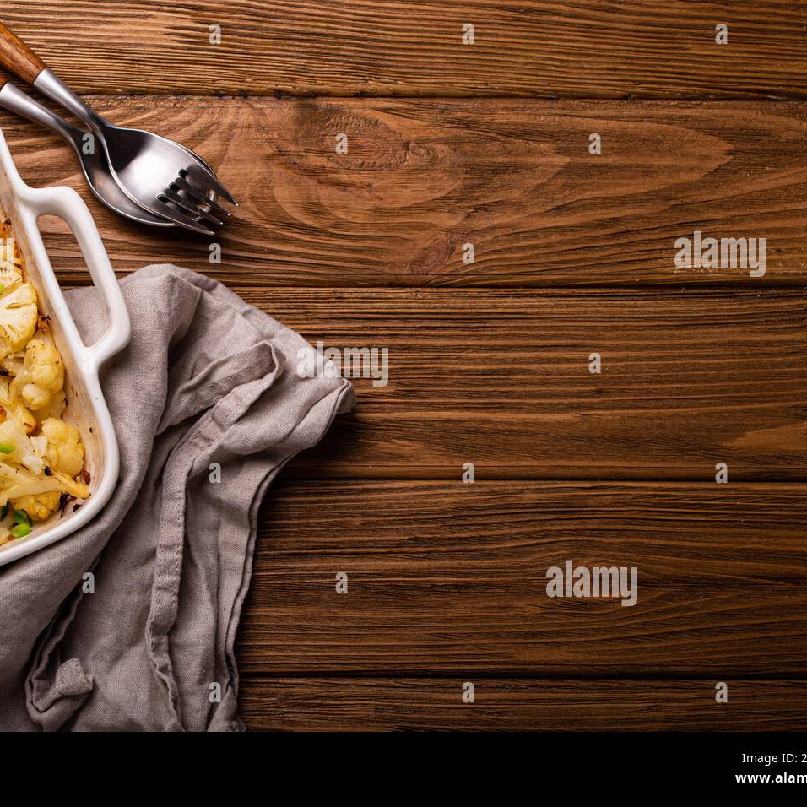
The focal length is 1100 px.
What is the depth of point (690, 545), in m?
0.611
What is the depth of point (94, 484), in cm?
54.2
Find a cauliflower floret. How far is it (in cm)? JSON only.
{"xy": [16, 482], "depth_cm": 52.4}
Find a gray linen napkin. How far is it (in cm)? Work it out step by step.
Position in the image: (141, 533)
Opposite edges: (25, 727), (266, 315)
Apparent span = sqrt((266 - 25)^2 + (727 - 315)^2) = 477 px
True span: about 25.0 cm
Distance from the camera = focal length * true span / apparent span = 1100 * 25.0 / 477 = 57.7 cm
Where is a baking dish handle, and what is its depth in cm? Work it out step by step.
Position in the image: (93, 259)
Opposite edges: (53, 186), (121, 347)
Apparent span = sqrt((121 - 53)^2 + (347 - 186)^2) = 175 px
True span: about 8.4 cm
Distance from the camera = focal length * true span / apparent span = 1100 * 8.4 / 175 = 52.8 cm
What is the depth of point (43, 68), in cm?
59.0
